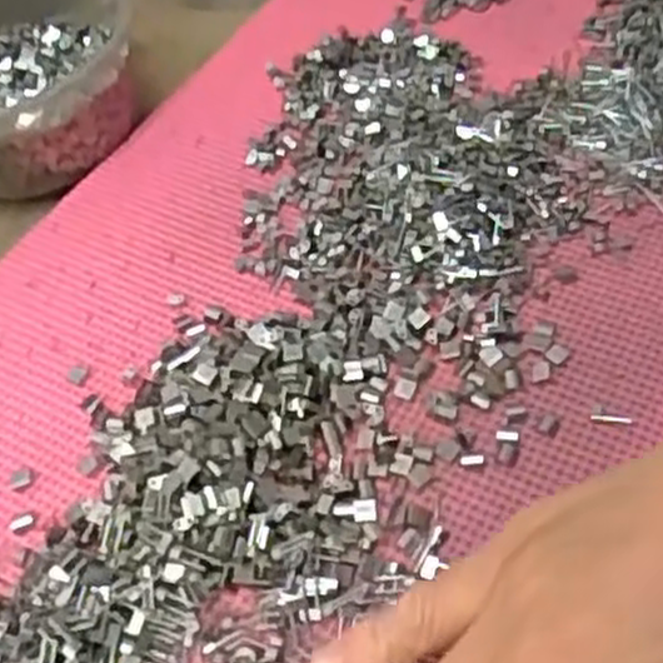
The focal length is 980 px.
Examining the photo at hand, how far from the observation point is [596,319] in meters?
0.316

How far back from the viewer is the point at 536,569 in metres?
0.207

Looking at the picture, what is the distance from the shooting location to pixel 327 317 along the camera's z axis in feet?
1.088

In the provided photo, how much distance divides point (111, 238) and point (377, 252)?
0.342 feet

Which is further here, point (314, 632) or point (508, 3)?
point (508, 3)

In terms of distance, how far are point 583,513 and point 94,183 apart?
0.856 feet

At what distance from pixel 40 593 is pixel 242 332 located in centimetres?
10.1

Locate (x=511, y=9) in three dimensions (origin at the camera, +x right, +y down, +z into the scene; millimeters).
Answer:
(79, -143, 423)

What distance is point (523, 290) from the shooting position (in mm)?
327

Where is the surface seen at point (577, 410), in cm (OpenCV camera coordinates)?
(7.6, 2.4, 29.5)

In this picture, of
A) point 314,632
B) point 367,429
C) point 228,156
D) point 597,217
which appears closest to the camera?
point 314,632

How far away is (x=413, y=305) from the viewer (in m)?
0.327

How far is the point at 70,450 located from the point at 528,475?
0.145m

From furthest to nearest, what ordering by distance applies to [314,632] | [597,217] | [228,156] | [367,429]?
[228,156] → [597,217] → [367,429] → [314,632]

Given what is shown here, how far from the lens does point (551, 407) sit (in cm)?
29.8

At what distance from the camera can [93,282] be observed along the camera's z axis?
1.200ft

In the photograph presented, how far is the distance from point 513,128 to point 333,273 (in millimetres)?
91

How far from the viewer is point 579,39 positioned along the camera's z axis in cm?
40.5

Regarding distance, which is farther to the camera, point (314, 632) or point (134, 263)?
point (134, 263)

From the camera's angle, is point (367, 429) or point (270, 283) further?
point (270, 283)

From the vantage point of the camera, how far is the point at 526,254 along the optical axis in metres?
0.335

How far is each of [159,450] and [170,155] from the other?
14.8 centimetres

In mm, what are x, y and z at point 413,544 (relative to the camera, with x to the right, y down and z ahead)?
(24, 60, 277)
